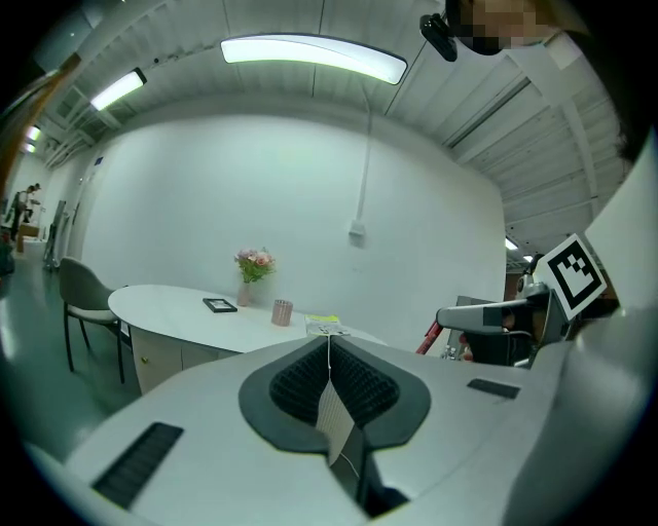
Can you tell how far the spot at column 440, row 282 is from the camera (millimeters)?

approximately 1084 millimeters

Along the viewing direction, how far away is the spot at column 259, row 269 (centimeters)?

approximately 77.2 centimeters

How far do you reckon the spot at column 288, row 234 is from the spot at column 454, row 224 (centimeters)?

approximately 139.7 centimeters

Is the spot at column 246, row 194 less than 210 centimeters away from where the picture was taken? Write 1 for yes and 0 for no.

1

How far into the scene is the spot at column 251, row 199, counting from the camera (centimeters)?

approximately 94.3 centimeters

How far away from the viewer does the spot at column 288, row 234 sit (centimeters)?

approximately 95.9 centimeters

